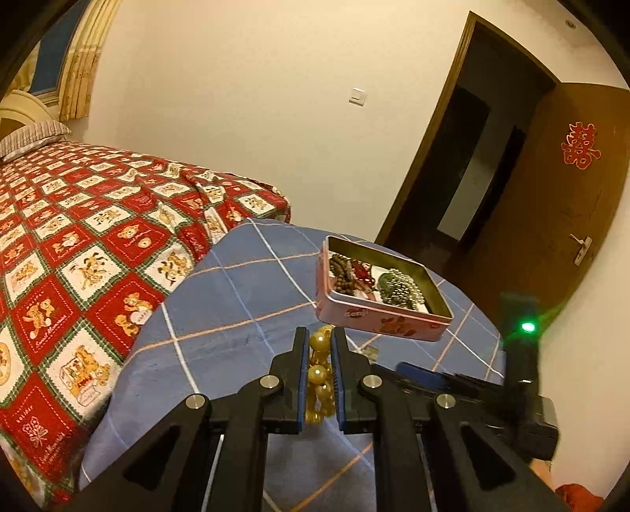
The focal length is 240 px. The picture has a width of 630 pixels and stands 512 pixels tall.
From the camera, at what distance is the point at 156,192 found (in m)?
0.404

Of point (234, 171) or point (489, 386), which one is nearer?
point (489, 386)

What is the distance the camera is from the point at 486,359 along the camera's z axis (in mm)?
323

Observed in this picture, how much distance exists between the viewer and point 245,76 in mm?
1101

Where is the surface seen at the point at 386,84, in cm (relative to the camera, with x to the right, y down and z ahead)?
(39.7, -107.6, 104.6)

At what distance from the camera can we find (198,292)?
0.254m

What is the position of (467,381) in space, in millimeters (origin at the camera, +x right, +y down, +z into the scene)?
(150, 109, 190)

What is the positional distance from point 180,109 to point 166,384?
1.841 m

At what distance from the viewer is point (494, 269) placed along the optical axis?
4.352ft

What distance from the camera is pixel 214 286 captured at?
10.71 inches

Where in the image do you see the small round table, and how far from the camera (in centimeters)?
(236,307), 26.2 centimeters

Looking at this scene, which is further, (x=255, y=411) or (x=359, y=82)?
(x=359, y=82)

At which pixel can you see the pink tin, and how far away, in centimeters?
(378, 321), 30.0 centimeters

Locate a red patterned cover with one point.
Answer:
(79, 236)

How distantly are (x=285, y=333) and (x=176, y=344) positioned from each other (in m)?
0.119

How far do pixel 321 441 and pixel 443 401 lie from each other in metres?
0.154

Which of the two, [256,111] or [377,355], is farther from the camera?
[256,111]

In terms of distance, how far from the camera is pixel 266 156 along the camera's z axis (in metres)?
1.386

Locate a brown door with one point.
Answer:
(551, 217)

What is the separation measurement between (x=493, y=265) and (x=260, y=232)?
1630mm

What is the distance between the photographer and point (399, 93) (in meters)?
1.063
